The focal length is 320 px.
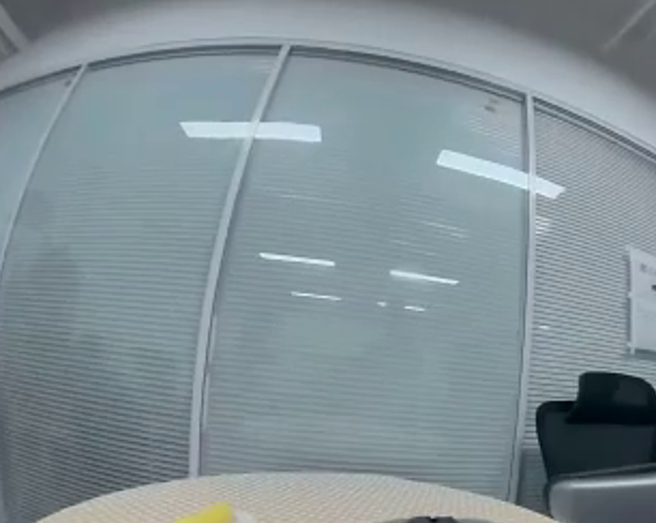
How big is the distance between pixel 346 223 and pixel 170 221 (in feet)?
2.056

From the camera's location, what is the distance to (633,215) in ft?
3.754

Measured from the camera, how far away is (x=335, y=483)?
0.710 metres

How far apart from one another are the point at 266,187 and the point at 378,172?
1.306 feet

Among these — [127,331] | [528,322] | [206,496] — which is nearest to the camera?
[206,496]

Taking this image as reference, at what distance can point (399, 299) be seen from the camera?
105.9 cm

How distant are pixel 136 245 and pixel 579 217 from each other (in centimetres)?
172.6

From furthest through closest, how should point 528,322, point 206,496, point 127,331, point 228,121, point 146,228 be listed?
point 228,121 > point 146,228 > point 127,331 > point 528,322 > point 206,496

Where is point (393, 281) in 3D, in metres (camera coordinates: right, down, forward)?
(0.214, 0.063, 1.080)

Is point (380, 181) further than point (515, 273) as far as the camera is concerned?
Yes

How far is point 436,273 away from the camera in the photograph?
108.2 cm

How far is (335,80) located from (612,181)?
1.322 metres

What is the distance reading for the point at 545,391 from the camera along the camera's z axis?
2.968ft

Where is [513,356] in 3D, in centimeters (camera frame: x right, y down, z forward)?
(63.5, 30.8, 96.1)

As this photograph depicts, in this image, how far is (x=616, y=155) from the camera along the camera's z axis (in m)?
1.264

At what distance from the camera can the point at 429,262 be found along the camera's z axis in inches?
43.15

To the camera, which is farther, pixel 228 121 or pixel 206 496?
pixel 228 121

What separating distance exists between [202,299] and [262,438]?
0.496 metres

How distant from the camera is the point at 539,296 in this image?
102.8cm

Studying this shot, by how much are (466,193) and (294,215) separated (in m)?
0.628

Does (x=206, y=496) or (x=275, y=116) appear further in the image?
(x=275, y=116)

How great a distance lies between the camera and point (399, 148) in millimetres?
1260

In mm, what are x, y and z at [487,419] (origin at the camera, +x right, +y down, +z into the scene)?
(522, 513, 895)
